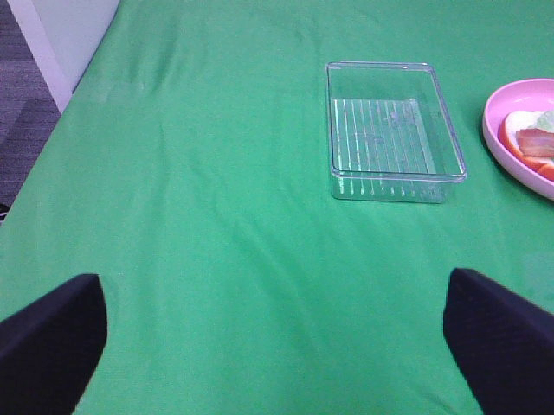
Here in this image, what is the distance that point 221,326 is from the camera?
0.37m

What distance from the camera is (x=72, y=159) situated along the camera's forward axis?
48.9 centimetres

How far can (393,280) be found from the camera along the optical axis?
400 mm

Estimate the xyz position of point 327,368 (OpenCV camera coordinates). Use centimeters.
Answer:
(4.2, 14.6, 34.8)

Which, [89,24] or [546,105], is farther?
[89,24]

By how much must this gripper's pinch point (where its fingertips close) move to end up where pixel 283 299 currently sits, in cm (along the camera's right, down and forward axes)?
(0.7, 6.8, 26.4)

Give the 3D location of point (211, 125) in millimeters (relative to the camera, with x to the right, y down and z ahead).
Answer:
(-79, -78, 531)

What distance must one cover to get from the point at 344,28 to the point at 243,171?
1.120 feet

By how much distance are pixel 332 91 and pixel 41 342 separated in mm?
521

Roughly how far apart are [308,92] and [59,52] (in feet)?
1.04

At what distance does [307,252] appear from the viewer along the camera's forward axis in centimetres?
41.6

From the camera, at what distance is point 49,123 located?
5.306ft

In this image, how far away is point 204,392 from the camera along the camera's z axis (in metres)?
0.34

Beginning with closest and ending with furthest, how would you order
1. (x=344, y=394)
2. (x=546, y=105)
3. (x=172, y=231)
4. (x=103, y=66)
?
(x=344, y=394) < (x=172, y=231) < (x=546, y=105) < (x=103, y=66)

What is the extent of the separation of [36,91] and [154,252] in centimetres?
163.3

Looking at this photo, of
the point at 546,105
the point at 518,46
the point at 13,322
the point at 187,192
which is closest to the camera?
the point at 13,322

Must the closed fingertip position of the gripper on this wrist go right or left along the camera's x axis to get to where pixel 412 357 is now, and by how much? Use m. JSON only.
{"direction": "right", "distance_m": 0.113}

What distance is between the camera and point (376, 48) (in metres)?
0.65

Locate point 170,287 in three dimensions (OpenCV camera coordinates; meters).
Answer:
(-0.095, 0.090, 0.390)

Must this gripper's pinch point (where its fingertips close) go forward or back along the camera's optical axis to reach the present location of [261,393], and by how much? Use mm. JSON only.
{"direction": "forward", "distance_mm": 215}

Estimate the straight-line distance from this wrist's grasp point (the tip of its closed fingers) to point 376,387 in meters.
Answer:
0.27

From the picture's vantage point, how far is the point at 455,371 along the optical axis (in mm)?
350

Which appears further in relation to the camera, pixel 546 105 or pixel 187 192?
pixel 546 105

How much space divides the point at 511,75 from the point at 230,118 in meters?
0.40

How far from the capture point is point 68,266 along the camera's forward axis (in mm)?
402

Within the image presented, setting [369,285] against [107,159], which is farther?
[107,159]

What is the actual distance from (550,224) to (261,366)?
1.072ft
